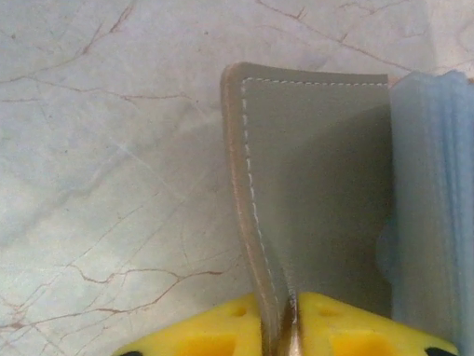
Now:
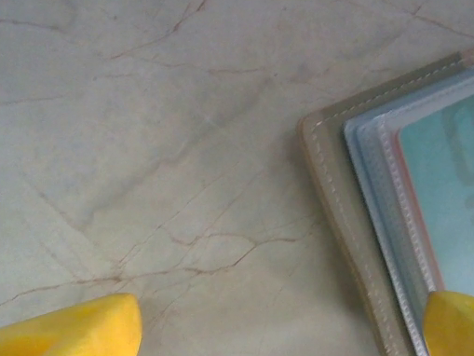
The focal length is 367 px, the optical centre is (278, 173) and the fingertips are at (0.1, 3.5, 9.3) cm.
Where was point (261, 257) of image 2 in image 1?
[185, 292]
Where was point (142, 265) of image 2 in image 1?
[47, 308]
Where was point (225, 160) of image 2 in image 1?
[143, 191]
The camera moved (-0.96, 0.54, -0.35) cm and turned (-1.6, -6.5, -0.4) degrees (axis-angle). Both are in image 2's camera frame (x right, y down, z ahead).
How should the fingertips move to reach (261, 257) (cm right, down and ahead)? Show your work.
In image 1: (185, 292)
Lens distortion: small
Corrected for the turn = (185, 292) rotated by (1.6, 6.5, 0.4) degrees = (228, 278)
Parallax in x = 228 - 261 = -33 px
Pixels from centre = 228 - 278 = -50 px
Depth = (focal length · move right - pixels from centre · move ahead) / parallax = (367 · (-0.96) - (-50) · (-0.35)) / (-33) = (-352.32 - 17.5) / (-33) = -369.82 / (-33) = 11.2 cm
Right of the camera = (x - centre x) · depth / focal length = (261 - 278) · 11.2 / 367 = -0.5 cm
Down from the camera = (y - centre y) · depth / focal length = (257 - 173) · 11.2 / 367 = 2.6 cm
Offset = (right, down, depth) - fingertips = (-0.5, 2.6, 11.2) - (0.1, 3.5, 9.3) = (-0.6, -0.9, 1.9) cm
Between the fingers? no
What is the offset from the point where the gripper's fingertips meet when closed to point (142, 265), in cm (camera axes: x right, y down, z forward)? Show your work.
In image 1: (47, 308)
Lens distortion: small
Corrected for the turn = (47, 308) rotated by (1.6, 6.5, 0.4) degrees = (102, 287)
Parallax in x = 102 - 142 = -40 px
Pixels from centre = 102 - 278 = -176 px
Depth = (focal length · move right - pixels from centre · move ahead) / parallax = (367 · (-0.96) - (-176) · (-0.35)) / (-40) = (-352.32 - 61.6) / (-40) = -413.92 / (-40) = 10.3 cm
Right of the camera = (x - centre x) · depth / focal length = (142 - 278) · 10.3 / 367 = -3.8 cm
Down from the camera = (y - centre y) · depth / focal length = (265 - 173) · 10.3 / 367 = 2.6 cm
Offset = (right, down, depth) - fingertips = (-3.8, 2.6, 10.3) - (0.1, 3.5, 9.3) = (-3.9, -0.9, 1.0) cm
Between the fingers? maybe
